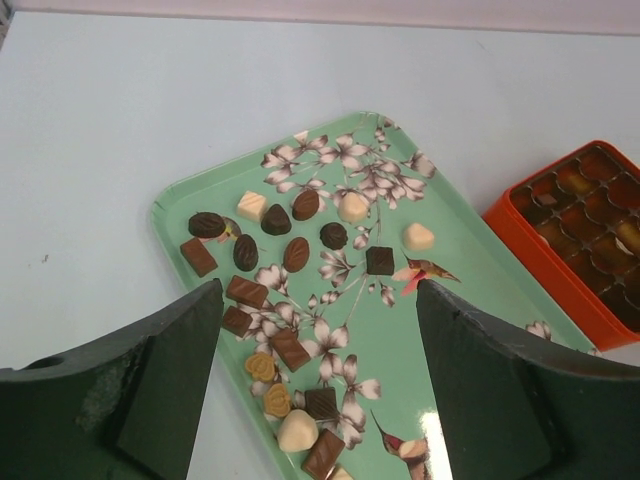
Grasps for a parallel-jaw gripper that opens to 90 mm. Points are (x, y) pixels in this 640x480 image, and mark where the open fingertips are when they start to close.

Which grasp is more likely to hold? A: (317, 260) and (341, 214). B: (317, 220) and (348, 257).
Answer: B

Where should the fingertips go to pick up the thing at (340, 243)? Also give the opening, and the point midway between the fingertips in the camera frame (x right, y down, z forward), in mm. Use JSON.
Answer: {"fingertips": [[315, 224], [349, 251]], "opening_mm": 46, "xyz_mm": [9, -5, 407]}

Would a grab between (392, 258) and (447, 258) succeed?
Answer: No

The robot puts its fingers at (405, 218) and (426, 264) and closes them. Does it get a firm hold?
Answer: Yes

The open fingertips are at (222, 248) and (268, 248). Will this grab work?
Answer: Yes

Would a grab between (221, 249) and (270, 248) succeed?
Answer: Yes

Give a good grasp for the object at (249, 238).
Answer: [[221, 253], [270, 252]]

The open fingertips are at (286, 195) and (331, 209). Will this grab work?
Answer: Yes

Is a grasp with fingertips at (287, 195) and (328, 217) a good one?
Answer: Yes

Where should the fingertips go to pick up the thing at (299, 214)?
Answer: [[287, 198], [325, 217]]

